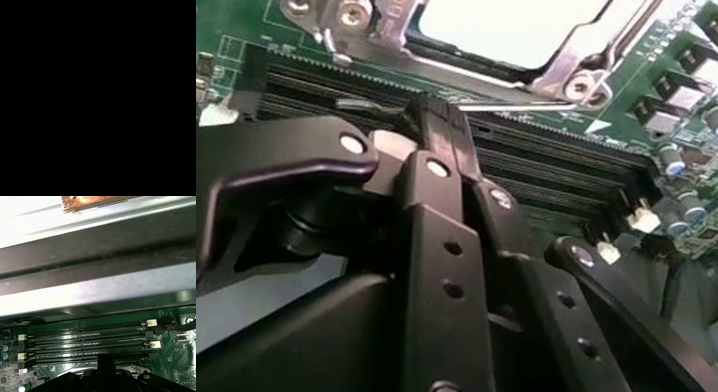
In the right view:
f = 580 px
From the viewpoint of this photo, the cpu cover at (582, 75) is 16.5 cm away.
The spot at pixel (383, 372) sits 7.3 cm from the camera.
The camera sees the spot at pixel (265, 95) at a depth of 15.0 cm.
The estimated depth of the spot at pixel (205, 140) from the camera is 8.7 cm.
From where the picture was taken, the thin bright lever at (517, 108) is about 17.8 cm away.
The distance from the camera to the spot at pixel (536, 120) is 18.5 cm.
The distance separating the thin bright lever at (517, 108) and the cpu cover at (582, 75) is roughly 2.2 cm.
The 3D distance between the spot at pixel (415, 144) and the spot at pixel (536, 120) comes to 6.3 cm.
